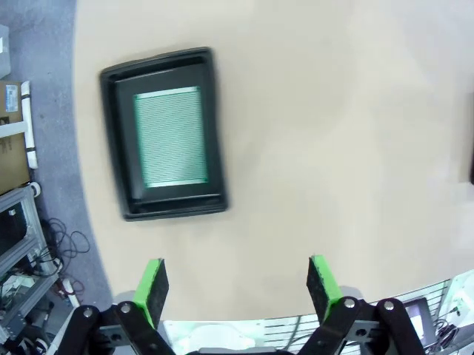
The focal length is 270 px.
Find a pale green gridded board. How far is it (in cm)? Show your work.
Pixel: (168, 115)
Edges: (166, 90), (174, 184)
Apparent size = sqrt((174 - 166)**2 + (184 - 90)**2) = 94 px
True size ~ 11.8 cm
Depth = focal length * true size / apparent size = 270 * 11.8 / 94 = 33.9 cm
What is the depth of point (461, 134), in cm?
31.7
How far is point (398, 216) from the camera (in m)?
0.354
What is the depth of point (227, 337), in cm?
54.8
